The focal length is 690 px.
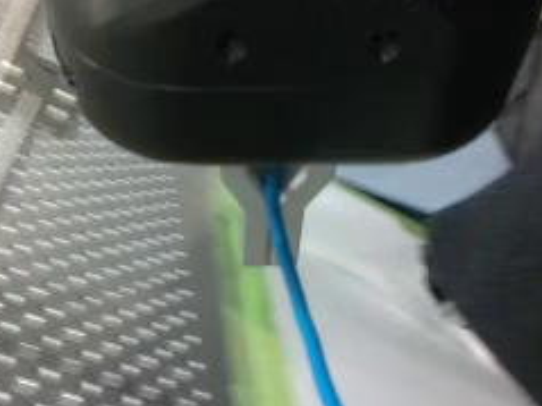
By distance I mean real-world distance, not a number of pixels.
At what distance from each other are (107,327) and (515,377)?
0.477 m

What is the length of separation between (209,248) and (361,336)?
0.141 metres

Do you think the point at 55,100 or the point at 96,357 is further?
the point at 96,357

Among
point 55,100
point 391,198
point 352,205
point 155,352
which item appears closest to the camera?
point 55,100

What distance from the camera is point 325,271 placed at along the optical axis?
1.913 feet

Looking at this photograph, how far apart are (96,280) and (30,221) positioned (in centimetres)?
5.0

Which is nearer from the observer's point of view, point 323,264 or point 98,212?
point 98,212

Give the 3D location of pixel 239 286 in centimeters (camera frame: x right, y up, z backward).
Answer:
(-2.1, -5.6, -45.7)

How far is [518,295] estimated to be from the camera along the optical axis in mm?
710

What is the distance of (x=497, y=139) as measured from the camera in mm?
1118

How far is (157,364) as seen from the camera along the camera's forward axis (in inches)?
13.49

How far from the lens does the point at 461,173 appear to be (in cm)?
98.8

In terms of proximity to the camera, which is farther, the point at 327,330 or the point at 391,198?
the point at 391,198

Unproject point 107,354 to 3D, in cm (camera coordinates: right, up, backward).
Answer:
(-7.9, -7.3, -32.7)

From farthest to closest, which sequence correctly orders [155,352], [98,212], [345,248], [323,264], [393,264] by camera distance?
[393,264], [345,248], [323,264], [98,212], [155,352]

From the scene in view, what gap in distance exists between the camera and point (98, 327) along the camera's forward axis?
1.108ft

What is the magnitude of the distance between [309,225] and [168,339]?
0.967 feet

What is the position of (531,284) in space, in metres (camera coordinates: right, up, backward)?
(0.256, -0.081, -0.702)

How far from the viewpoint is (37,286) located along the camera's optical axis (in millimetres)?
334

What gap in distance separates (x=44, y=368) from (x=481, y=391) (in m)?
0.422

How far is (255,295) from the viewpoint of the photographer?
45.9 centimetres

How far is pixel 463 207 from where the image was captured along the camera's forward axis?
2.774 feet

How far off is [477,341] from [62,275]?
1.637 ft
